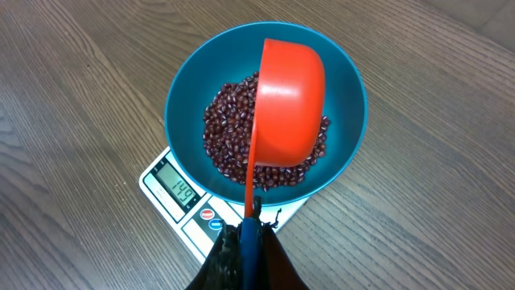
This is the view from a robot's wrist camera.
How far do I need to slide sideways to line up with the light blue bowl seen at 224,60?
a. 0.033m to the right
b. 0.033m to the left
b
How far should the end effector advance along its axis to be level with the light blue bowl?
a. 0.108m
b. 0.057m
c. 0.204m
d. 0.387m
c
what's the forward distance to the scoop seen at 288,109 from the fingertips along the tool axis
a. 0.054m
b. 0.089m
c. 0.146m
a
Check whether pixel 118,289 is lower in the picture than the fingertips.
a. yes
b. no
a
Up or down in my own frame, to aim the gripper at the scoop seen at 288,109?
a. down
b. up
b
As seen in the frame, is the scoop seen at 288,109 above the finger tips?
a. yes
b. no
a
